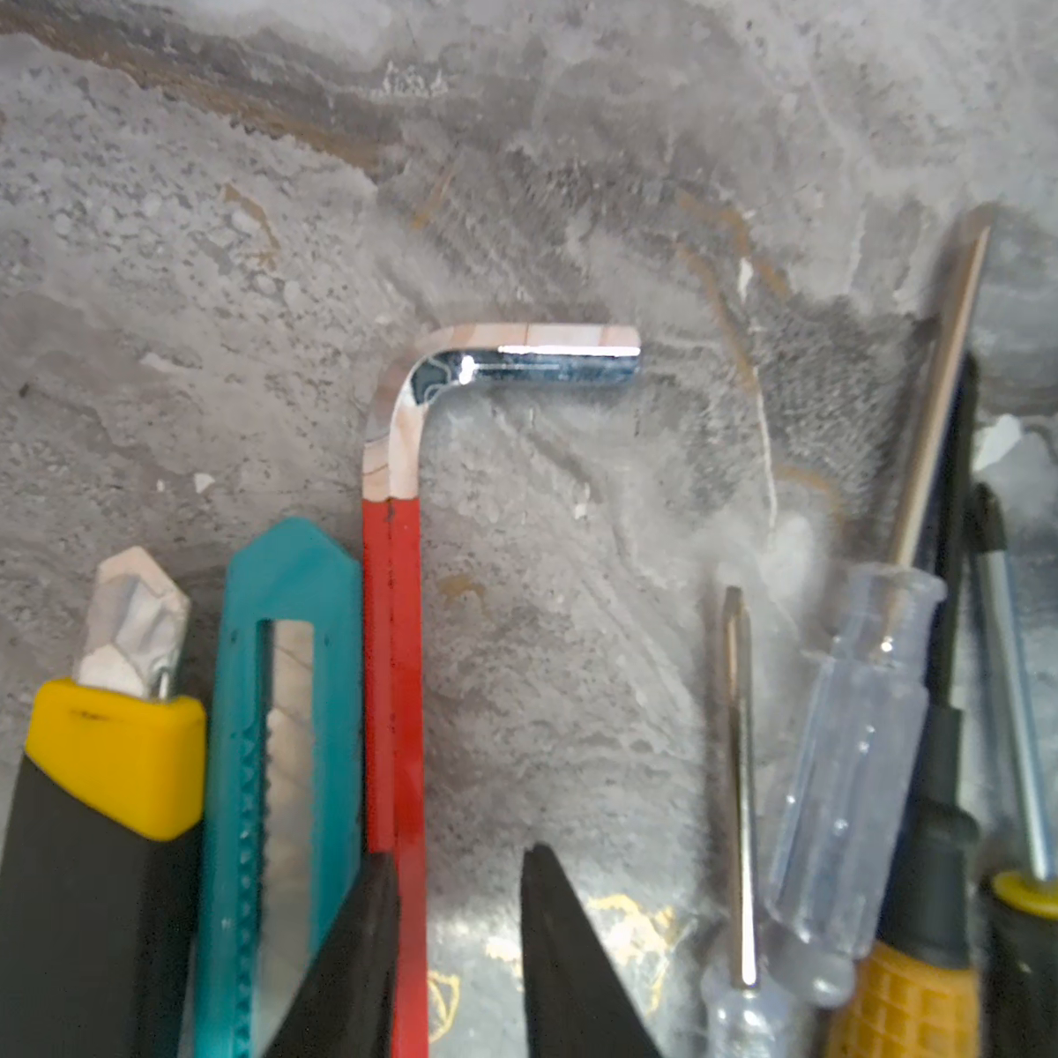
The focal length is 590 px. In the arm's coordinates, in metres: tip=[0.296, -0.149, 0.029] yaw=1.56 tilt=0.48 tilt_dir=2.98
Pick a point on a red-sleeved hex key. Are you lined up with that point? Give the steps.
Red-sleeved hex key: pixel (392, 659)
Going straight down, the gripper lands at: (442, 828)
Gap right in the image ~ -0.009 m
Gap up in the image ~ 0.033 m
Image right, in the arm's axes = (cos(yaw), sin(yaw)) = (cos(1.56), sin(1.56)) = (0.011, 1.000)
Image up, in the arm's axes = (-sin(yaw), cos(yaw)) = (-1.000, 0.011)
Move = gap right * image right + gap up * image up = -0.009 * (0.011, 1.000) + 0.033 * (-1.000, 0.011) = (-0.033, -0.009) m
New position = tip + move = (0.296, -0.149) + (-0.033, -0.009) = (0.263, -0.158) m
Length of the move = sqrt((-0.033)**2 + (-0.009)**2) = 0.034 m
Lined up (within 0.02 m)? 0.034 >= 0.02, so no
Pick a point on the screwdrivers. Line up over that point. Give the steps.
Screwdrivers: pixel (855, 751)
Going straight down, the gripper lands at: (442, 828)
Gap right in the image ~ 0.077 m
Gap up in the image ~ 0.016 m
Image right, in the arm's axes = (cos(yaw), sin(yaw)) = (cos(1.56), sin(1.56)) = (0.011, 1.000)
Image up, in the arm's axes = (-sin(yaw), cos(yaw)) = (-1.000, 0.011)
Move = gap right * image right + gap up * image up = 0.077 * (0.011, 1.000) + 0.016 * (-1.000, 0.011) = (-0.015, 0.077) m
New position = tip + move = (0.296, -0.149) + (-0.015, 0.077) = (0.281, -0.072) m
Length of the move = sqrt((-0.015)**2 + 0.077**2) = 0.078 m
Lined up before moving (within 0.02 m)? 0.078 >= 0.02, so no
